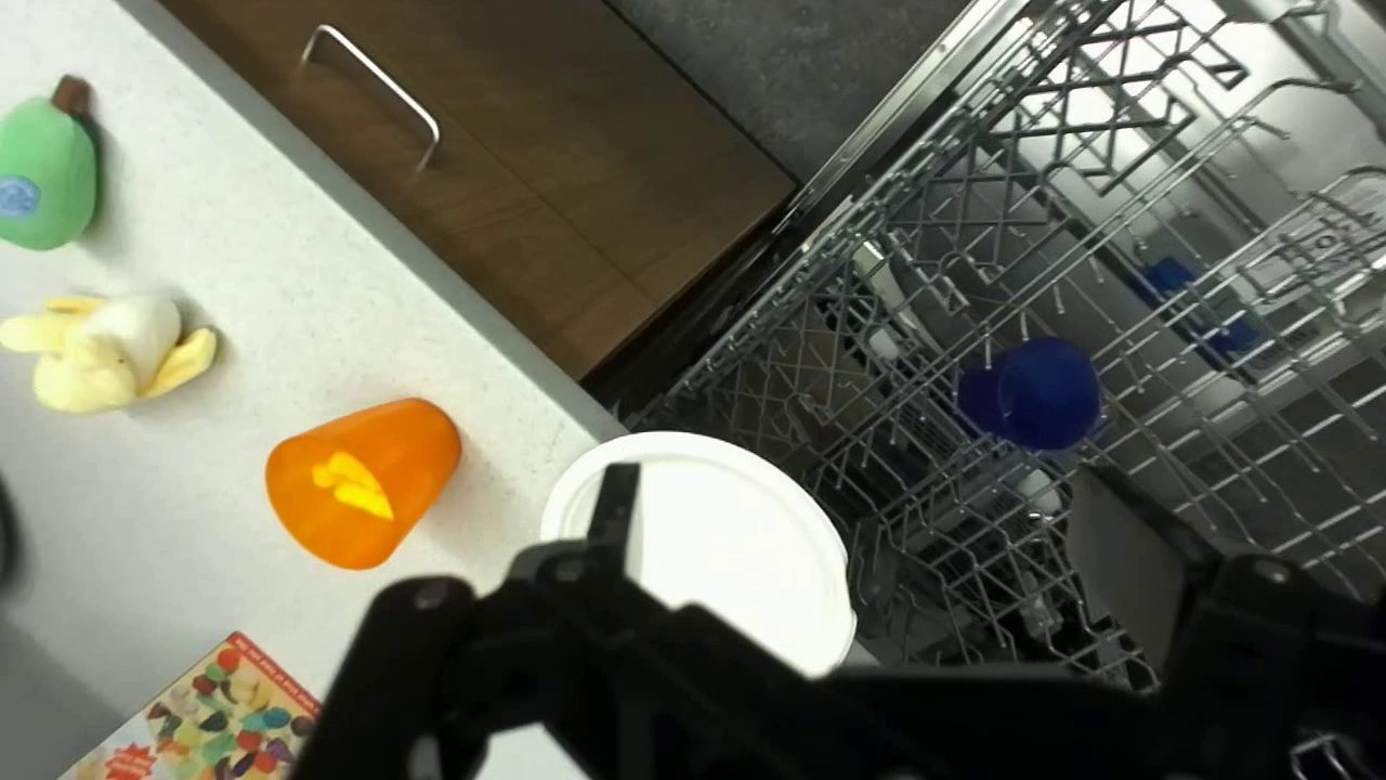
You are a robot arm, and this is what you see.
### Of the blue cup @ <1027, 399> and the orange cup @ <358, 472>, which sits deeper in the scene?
blue cup

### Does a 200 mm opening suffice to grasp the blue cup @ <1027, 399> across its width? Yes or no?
Yes

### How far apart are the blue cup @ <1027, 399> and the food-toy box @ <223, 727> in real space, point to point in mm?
609

